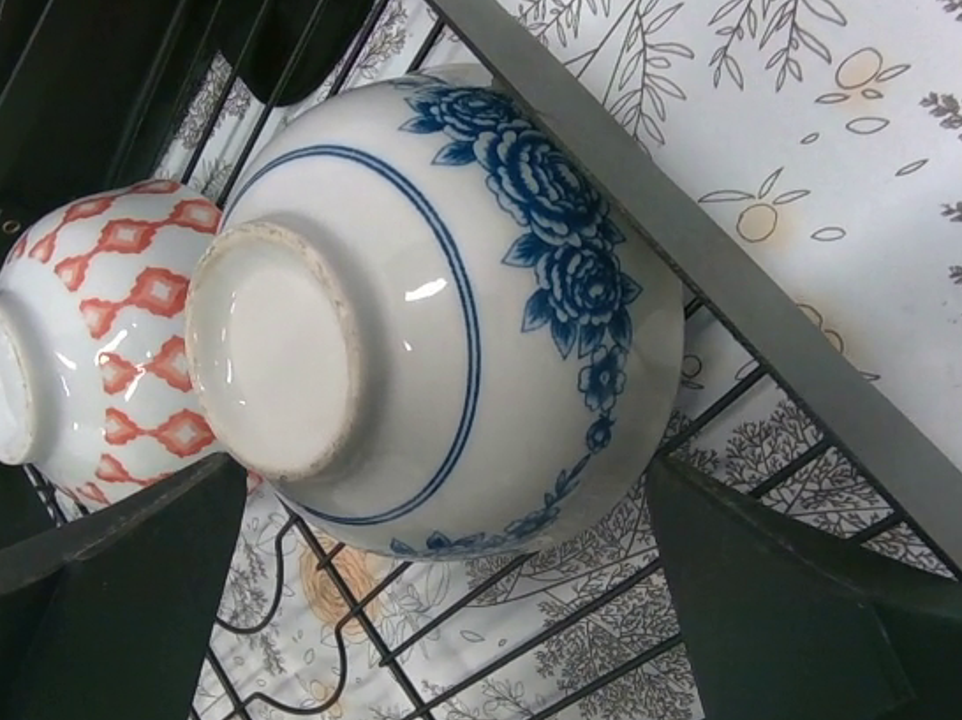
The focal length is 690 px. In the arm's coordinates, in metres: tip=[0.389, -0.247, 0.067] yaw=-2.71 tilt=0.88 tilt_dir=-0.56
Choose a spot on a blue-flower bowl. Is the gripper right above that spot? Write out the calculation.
Blue-flower bowl: at (483, 294)
Where the gripper would land: (444, 469)
Offset right in the picture ≈ 0.022 m
Offset up in the picture ≈ 0.039 m
Picture right, in the arm's axes = (cos(yaw), sin(yaw)) = (cos(-2.71), sin(-2.71)) = (-0.908, -0.418)
Picture up, in the arm's axes = (-sin(yaw), cos(yaw)) = (0.418, -0.908)
Move = offset right · picture right + offset up · picture up = 0.022 · (-0.908, -0.418) + 0.039 · (0.418, -0.908) = (-0.004, -0.045) m
Target = tip + move = (0.389, -0.247) + (-0.004, -0.045) = (0.385, -0.292) m
Distance to move = √((-0.004)² + (-0.045)²) = 0.045 m
Lined up (within 0.02 m)? 0.045 ≥ 0.02, so no
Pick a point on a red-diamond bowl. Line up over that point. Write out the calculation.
Red-diamond bowl: at (97, 363)
Where the gripper would land: (444, 469)
Offset right in the picture ≈ -0.101 m
Offset up in the picture ≈ 0.018 m
Picture right, in the arm's axes = (cos(yaw), sin(yaw)) = (cos(-2.71), sin(-2.71)) = (-0.908, -0.418)
Picture up, in the arm's axes = (-sin(yaw), cos(yaw)) = (0.418, -0.908)
Move = offset right · picture right + offset up · picture up = -0.101 · (-0.908, -0.418) + 0.018 · (0.418, -0.908) = (0.099, 0.026) m
Target = tip + move = (0.389, -0.247) + (0.099, 0.026) = (0.488, -0.221) m
Distance to move = √(0.099² + 0.026²) = 0.102 m
Lined up before the move (within 0.02 m)? 0.102 ≥ 0.02, so no
